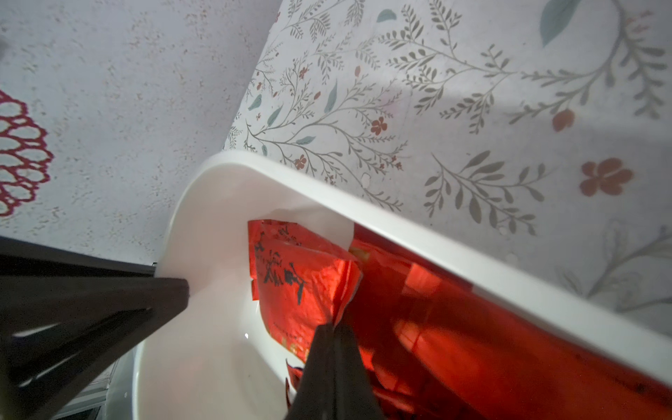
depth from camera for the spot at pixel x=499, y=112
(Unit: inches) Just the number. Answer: 5
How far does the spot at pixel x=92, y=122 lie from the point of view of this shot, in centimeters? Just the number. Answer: 34
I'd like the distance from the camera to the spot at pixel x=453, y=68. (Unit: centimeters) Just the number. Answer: 16
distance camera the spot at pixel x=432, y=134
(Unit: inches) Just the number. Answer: 6
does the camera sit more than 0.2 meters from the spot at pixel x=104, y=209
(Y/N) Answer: Y.
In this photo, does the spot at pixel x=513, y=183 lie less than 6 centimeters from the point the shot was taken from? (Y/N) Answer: N.
